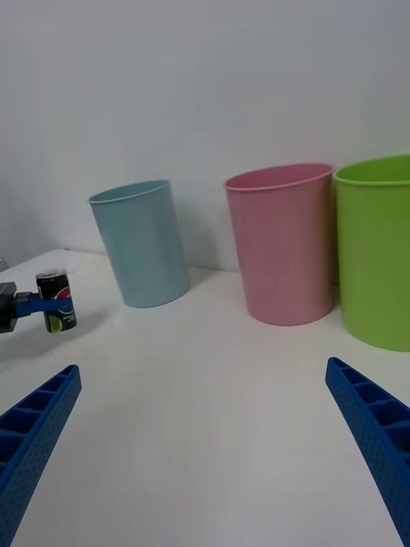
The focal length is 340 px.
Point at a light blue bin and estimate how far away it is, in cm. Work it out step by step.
Position in the image: (141, 236)
Endpoints: (108, 253), (179, 236)
Size in the image = √((179 − 108)² + (253 − 236)²) = 73 px
Real size ≈ 13.8 cm
Depth = focal length × real size ÷ size in the image = 340 × 13.8 ÷ 73 = 64.3 cm
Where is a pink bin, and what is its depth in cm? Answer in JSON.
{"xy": [284, 232], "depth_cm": 42.9}
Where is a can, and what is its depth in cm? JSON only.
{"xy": [55, 285], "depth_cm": 54.9}
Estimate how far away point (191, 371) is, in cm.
46.0
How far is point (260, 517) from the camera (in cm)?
27.7
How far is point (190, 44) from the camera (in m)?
0.540
